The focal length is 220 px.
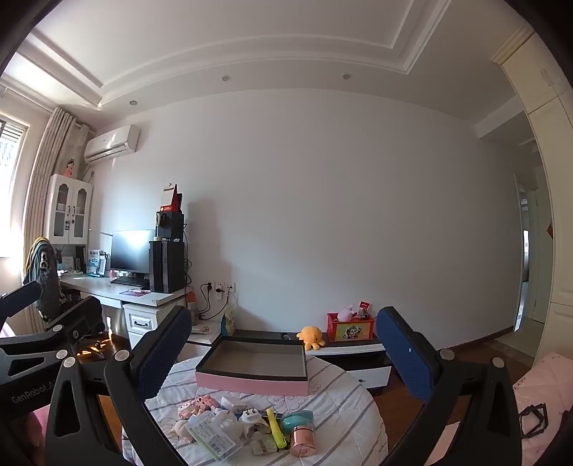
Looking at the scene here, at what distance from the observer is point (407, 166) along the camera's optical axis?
5.613 ft

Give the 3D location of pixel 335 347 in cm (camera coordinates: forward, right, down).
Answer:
(135.6, 35.5, 69.3)

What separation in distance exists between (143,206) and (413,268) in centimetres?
251.5

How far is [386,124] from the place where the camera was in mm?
1731

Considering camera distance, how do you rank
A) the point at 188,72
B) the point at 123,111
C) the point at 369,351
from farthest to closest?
the point at 123,111, the point at 188,72, the point at 369,351

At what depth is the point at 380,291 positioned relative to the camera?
1.672 meters

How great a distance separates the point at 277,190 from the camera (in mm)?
1734

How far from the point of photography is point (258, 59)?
4.404 feet

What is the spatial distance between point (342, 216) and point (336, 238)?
191mm

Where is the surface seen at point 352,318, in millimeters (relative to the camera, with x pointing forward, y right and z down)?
(1517, 515, 542)

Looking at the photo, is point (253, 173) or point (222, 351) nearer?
point (222, 351)

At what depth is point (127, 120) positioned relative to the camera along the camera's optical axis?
6.029 feet

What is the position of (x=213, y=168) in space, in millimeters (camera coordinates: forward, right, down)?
(1760, -591, -662)

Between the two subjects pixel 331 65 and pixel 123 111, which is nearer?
pixel 331 65

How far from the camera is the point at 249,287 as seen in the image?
5.581 feet

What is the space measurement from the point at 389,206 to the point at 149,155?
231.8cm

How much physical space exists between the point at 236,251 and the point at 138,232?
894mm

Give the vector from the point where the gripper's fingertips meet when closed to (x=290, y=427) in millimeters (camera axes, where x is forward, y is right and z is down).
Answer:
(178, 14, 302)

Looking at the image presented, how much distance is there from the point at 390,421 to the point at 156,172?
8.998 feet

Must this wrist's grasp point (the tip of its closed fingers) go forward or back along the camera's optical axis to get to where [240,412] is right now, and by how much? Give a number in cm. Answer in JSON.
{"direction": "forward", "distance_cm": 23.4}

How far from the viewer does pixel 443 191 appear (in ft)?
5.540

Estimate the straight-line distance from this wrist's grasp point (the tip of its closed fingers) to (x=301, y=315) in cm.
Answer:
164.1

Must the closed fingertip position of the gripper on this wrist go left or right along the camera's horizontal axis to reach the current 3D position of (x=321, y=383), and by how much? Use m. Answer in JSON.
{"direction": "right", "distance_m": 0.102}

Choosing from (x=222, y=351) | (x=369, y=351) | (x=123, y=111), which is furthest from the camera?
(x=123, y=111)

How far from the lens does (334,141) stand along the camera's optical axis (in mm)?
1740

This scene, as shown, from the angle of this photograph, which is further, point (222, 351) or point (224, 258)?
point (224, 258)

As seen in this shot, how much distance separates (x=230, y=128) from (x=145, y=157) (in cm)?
93.0
